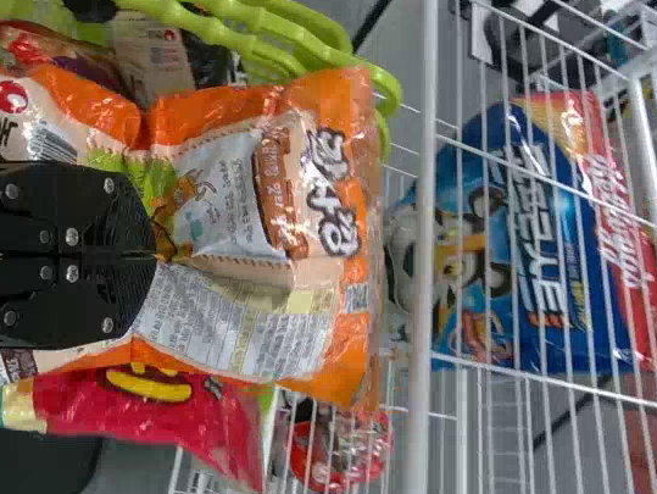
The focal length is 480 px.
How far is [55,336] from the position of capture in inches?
4.82

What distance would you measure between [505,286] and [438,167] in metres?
0.158

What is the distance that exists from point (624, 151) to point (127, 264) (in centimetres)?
47.6

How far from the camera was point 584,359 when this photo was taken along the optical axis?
0.403 meters

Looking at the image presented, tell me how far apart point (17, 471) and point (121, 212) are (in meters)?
0.705

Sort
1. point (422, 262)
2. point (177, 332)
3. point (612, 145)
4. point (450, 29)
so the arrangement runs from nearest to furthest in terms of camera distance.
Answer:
point (177, 332)
point (422, 262)
point (612, 145)
point (450, 29)

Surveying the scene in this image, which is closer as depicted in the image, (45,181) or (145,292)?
(45,181)

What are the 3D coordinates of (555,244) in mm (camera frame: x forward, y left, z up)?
(428, -200, 2)

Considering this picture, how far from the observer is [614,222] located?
431mm

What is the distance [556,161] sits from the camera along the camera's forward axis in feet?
1.469

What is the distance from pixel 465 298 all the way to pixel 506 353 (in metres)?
0.062

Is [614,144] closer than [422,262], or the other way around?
[422,262]

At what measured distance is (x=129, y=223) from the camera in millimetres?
157

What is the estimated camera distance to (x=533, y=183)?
0.446 meters

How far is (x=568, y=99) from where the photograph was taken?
473 millimetres

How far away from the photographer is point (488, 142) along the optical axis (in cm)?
47.2

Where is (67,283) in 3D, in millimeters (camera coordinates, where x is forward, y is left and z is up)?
(126, 70, -10)

